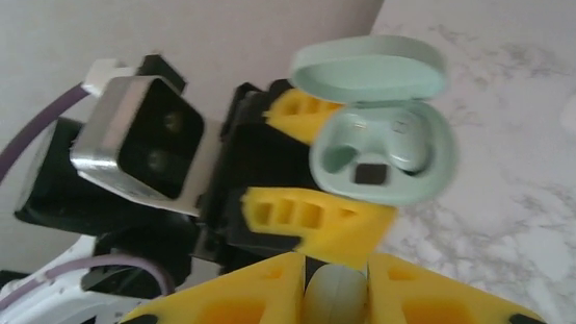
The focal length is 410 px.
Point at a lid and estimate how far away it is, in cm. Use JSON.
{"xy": [372, 67], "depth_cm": 14.1}
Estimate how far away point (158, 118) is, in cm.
16.5
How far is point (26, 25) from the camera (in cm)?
54.2
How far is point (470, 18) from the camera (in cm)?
57.5
